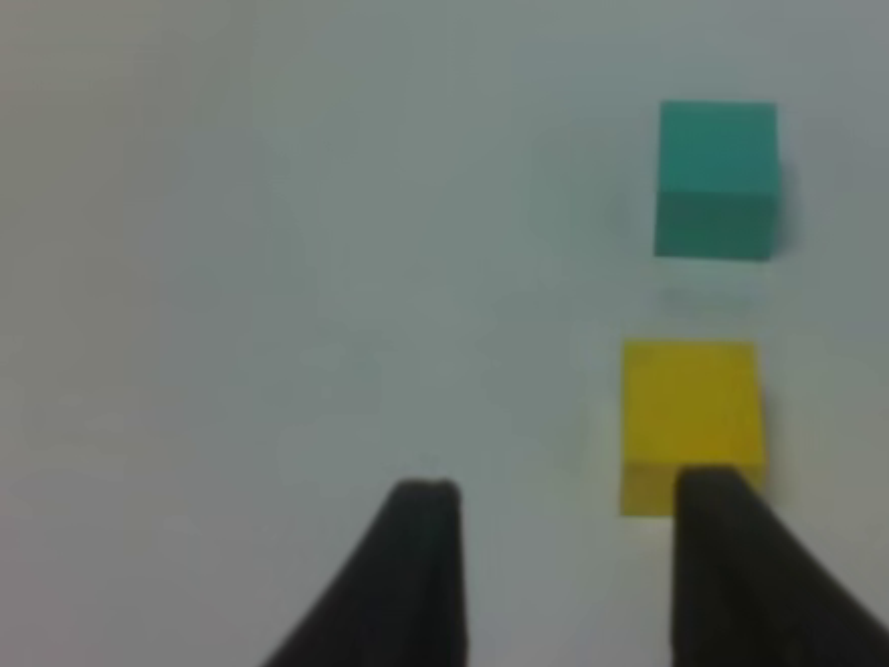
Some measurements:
- The yellow cube at (694, 395), left or right of the fingertips, and how much? No need to be exact.
- 6 centimeters to the right
- How far away along the pointing direction is the teal cube at (720, 148) from the gripper fingertips? No need to be exact.
- 29 centimeters
- Should the hand be moved left or right to match up with the teal cube at (720, 148)?
- right
- How far does the yellow cube at (694, 395) lie from the point of view of this shot? No need to be exact.
- 36 centimeters
